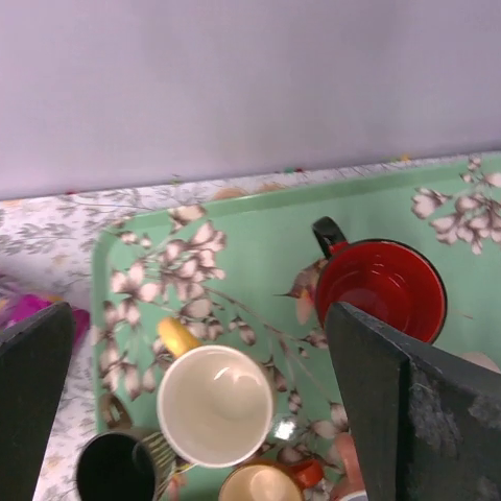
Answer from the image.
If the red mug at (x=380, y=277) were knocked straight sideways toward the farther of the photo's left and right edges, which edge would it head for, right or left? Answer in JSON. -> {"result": "left"}
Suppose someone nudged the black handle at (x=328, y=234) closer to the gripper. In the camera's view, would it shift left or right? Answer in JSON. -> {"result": "left"}
